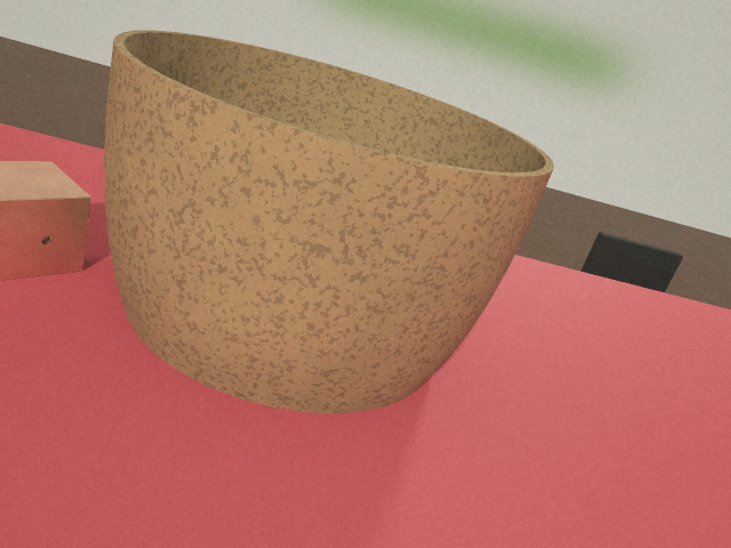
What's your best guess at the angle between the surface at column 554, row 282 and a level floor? About 0°.
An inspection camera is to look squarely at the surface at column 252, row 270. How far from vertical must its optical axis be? About 84°.
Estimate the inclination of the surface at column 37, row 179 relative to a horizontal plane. About 0°.
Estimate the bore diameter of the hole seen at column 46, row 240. About 5mm.
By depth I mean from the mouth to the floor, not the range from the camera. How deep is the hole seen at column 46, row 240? About 5mm.
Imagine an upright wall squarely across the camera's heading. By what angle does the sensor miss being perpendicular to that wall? About 67°.
